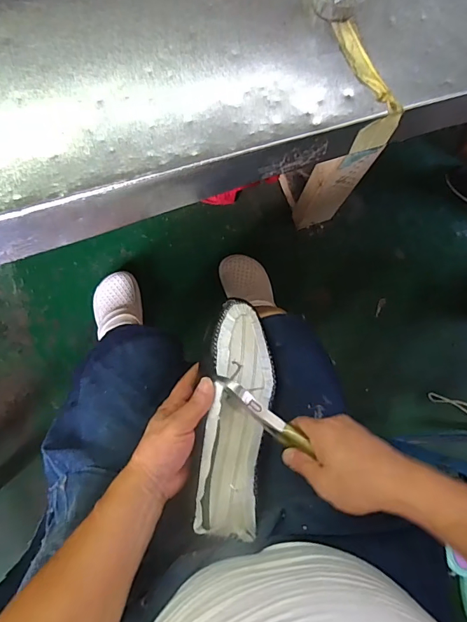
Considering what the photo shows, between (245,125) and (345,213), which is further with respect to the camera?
(345,213)

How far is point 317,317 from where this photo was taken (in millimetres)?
1022

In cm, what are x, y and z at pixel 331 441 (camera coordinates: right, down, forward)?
(9.0, 11.9, 38.6)

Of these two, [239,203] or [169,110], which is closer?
[169,110]

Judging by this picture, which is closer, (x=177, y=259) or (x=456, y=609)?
(x=456, y=609)

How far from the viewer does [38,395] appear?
0.98 metres

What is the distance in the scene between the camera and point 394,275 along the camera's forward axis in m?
1.09

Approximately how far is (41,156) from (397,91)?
335mm

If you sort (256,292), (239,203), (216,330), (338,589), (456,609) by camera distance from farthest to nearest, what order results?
(239,203), (256,292), (456,609), (216,330), (338,589)

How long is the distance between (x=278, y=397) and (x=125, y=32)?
414mm

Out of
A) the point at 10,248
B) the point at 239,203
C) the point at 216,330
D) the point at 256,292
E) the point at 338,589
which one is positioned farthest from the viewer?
the point at 239,203

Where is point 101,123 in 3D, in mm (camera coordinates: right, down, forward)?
(-121, -171, 366)

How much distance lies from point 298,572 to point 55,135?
430 mm

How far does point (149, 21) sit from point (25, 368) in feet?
2.79

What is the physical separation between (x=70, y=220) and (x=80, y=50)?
164 mm

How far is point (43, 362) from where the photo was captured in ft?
3.26

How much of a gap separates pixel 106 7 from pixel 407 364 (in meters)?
0.97

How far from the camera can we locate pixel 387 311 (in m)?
1.07

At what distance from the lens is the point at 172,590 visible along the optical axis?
1.277 feet

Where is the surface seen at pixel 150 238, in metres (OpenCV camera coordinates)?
(-0.217, -0.191, 1.063)

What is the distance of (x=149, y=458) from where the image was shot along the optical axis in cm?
41.0

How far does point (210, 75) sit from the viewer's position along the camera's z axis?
14.84 inches

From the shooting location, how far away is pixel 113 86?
37.1cm
